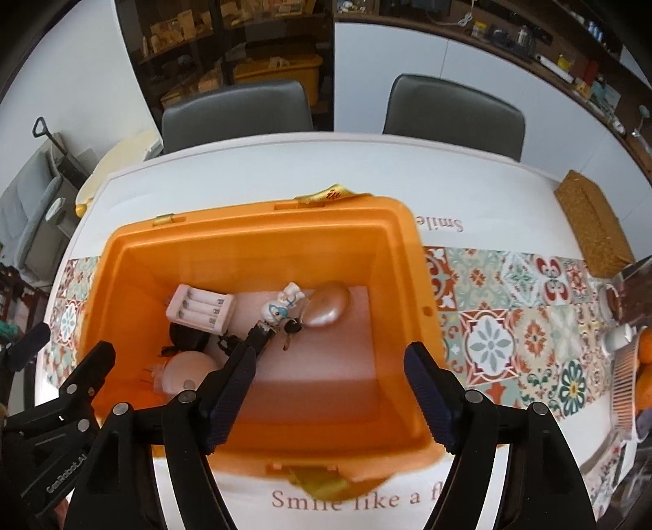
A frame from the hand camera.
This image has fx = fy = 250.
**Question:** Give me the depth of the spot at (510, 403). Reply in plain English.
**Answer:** The z-distance from the camera to the spot at (510, 403) is 0.242 meters.

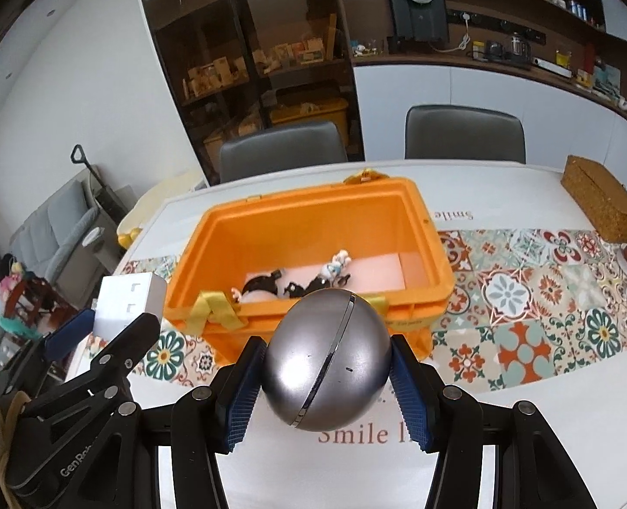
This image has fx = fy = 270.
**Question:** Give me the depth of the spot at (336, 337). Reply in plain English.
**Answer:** The z-distance from the camera to the spot at (336, 337) is 0.096 meters.

